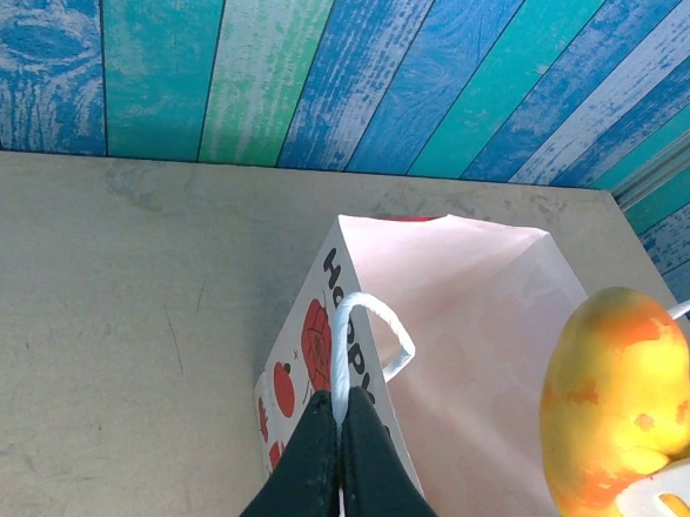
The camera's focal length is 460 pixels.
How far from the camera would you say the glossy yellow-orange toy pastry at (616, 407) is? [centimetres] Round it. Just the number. 14
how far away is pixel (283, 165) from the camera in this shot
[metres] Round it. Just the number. 0.57
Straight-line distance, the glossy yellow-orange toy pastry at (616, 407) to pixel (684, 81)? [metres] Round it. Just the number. 0.68
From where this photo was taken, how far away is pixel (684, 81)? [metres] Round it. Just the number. 0.62
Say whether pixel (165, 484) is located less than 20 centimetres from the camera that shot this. No
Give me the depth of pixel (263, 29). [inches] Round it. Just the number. 16
